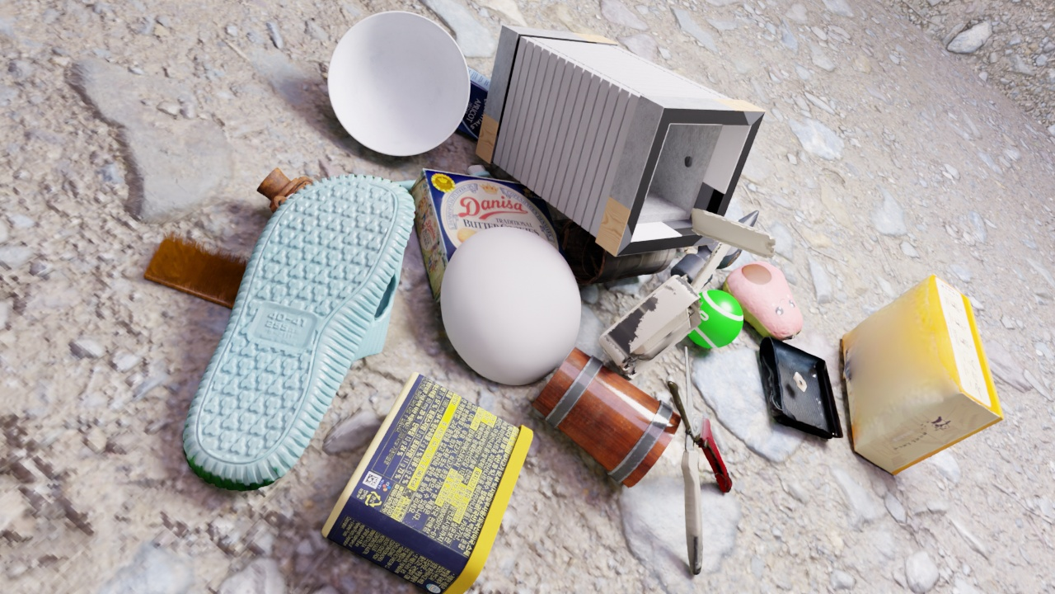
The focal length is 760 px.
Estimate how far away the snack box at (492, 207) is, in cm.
77.0
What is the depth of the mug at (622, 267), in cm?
84.4
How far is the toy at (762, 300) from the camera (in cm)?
92.3
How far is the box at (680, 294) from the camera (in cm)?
71.5
